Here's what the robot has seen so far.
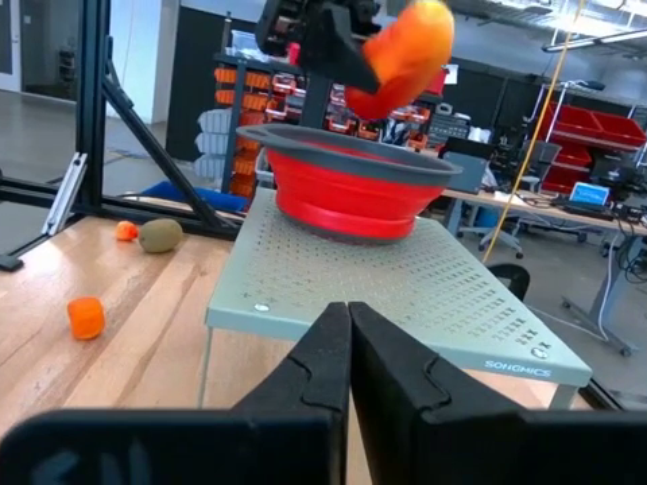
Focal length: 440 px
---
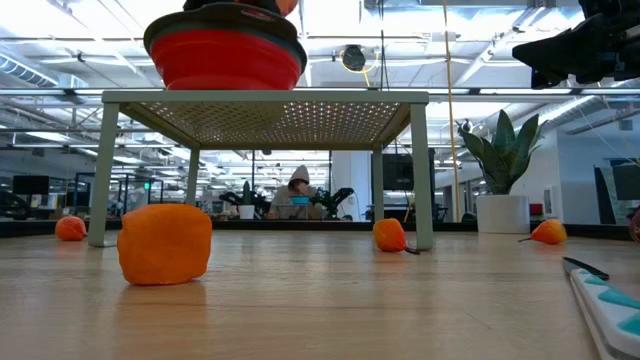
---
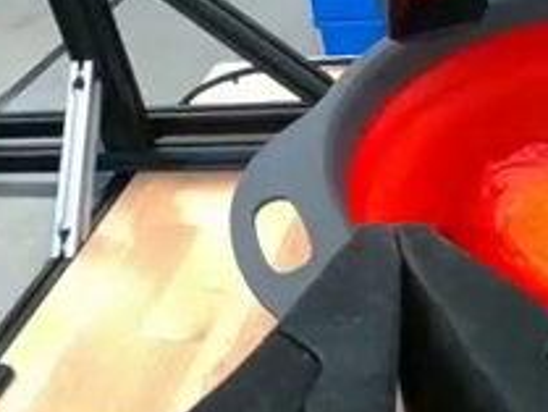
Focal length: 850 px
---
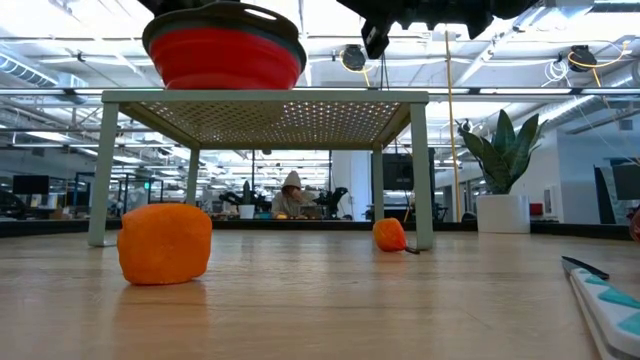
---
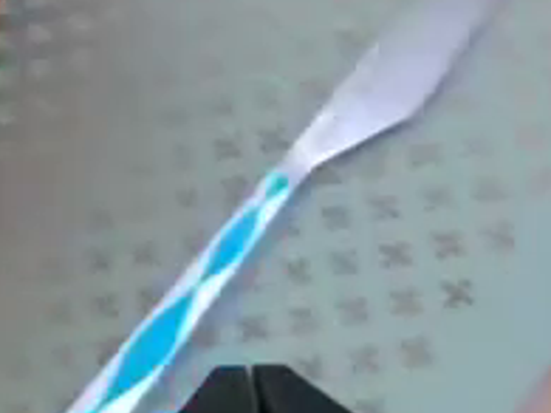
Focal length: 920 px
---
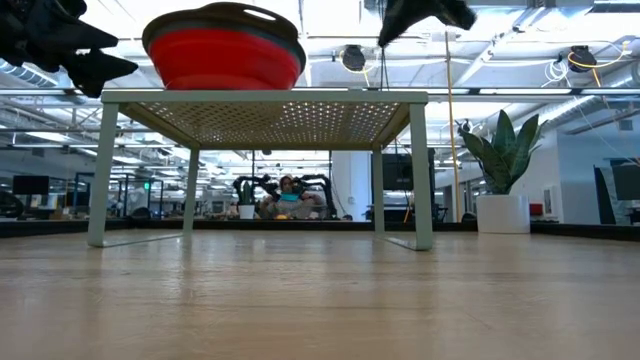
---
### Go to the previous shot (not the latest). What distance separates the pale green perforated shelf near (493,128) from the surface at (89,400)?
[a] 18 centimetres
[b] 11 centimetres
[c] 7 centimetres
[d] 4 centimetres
[b]

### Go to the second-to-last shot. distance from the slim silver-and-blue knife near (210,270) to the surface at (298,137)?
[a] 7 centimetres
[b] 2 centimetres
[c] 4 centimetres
[c]

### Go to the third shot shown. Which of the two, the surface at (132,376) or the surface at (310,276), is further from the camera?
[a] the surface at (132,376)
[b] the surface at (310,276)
[a]

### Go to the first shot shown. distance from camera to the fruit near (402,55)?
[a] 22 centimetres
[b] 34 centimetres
[b]

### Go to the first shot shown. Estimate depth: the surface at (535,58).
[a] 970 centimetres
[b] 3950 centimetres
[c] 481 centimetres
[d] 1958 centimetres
[c]

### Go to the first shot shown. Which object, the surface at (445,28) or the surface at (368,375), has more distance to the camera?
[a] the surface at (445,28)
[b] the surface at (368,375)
[a]

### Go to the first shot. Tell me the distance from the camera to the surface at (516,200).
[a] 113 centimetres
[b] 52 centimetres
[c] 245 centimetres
[c]

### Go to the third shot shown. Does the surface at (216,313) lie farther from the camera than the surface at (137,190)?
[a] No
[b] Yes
[a]

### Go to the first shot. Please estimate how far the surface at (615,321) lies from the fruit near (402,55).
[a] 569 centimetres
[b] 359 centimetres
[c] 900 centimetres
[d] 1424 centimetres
[b]

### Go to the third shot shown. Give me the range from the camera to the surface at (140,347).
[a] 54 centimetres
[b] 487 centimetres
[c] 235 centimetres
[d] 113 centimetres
[a]

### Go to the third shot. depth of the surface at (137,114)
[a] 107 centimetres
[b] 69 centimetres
[b]

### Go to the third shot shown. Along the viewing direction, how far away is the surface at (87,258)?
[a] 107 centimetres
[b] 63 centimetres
[b]

